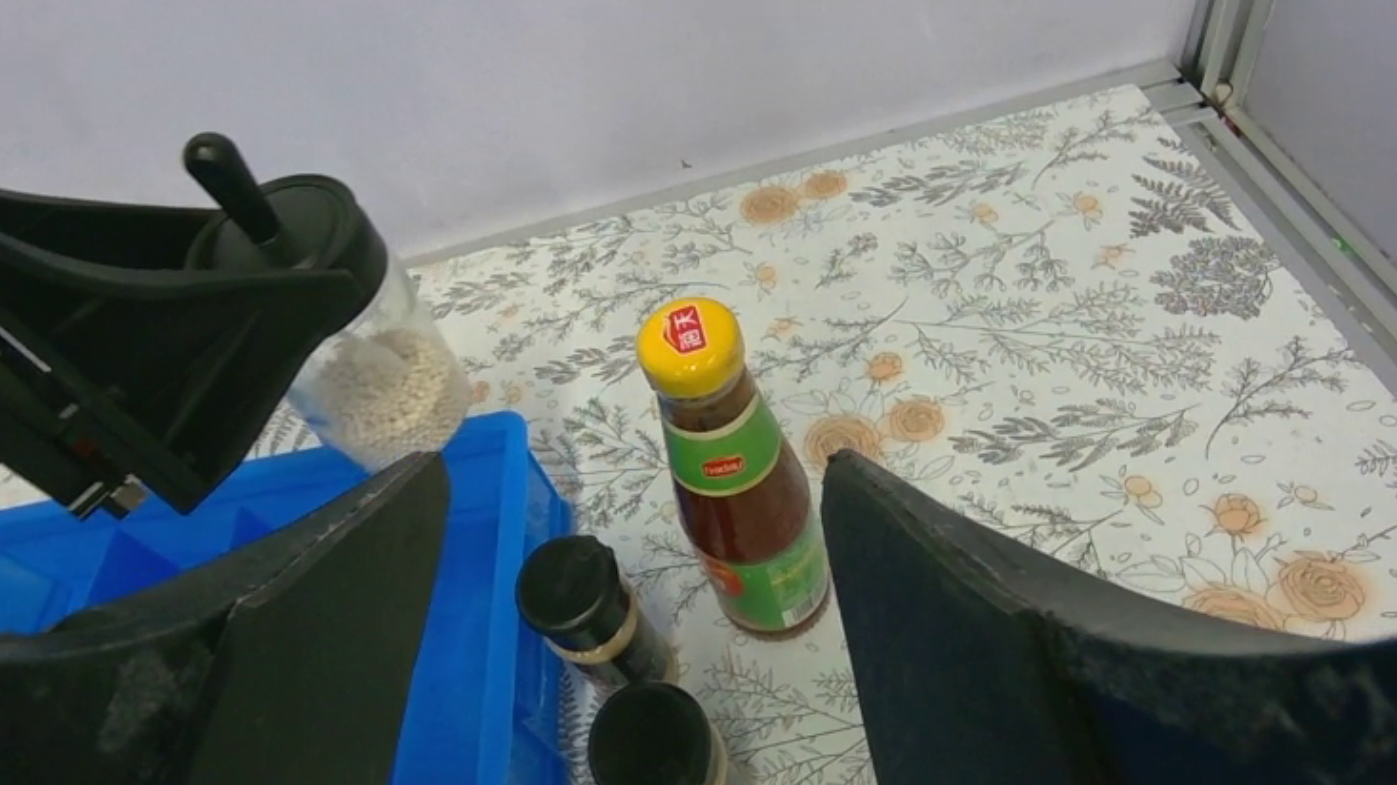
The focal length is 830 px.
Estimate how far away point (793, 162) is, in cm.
60.2
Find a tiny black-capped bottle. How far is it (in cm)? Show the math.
Location: (574, 595)
Edge pixels: (552, 647), (633, 597)
Span in pixels = sqrt((633 - 552)^2 + (647 - 597)^2) = 95 px
Real span: about 3.6 cm
Depth = focal length * real span / span in pixels = 830 * 3.6 / 95 = 31.5 cm
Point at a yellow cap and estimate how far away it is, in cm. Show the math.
Location: (690, 343)
Edge pixels: (637, 347), (742, 347)
Span in pixels = 742 - 637 = 105 px
Real span: about 3.2 cm
Depth = focal length * real span / span in pixels = 830 * 3.2 / 105 = 25.3 cm
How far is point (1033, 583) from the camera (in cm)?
8.5
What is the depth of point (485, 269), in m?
0.612
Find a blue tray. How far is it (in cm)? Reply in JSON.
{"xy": [29, 566], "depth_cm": 48.4}
